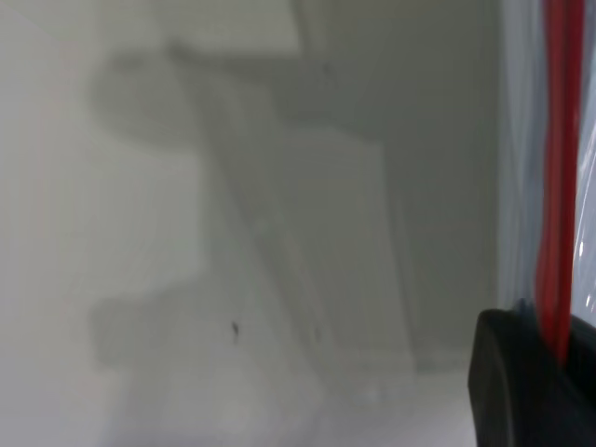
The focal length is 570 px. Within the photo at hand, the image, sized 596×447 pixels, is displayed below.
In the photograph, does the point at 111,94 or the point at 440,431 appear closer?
the point at 111,94

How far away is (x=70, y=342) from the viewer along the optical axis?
194 millimetres

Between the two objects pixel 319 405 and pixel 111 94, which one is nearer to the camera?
pixel 111 94

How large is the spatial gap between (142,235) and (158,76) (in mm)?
51

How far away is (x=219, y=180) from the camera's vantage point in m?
0.19

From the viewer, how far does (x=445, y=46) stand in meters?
0.19

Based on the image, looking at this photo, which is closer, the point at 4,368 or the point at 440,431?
the point at 4,368

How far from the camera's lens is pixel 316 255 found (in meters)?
0.20

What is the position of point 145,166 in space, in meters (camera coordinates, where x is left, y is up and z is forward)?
(0.051, 0.021, 0.185)

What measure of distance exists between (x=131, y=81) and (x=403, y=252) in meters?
0.11

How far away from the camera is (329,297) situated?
0.673 feet

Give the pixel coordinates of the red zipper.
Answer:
(558, 185)

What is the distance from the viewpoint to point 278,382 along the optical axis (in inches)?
8.20

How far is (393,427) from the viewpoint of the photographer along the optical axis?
22.0 centimetres

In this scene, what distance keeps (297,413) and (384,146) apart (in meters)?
0.10

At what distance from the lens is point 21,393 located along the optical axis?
0.20 metres

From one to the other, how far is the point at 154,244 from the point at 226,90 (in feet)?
0.18

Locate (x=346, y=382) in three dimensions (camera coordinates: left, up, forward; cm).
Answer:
(-1.6, -5.7, 21.4)
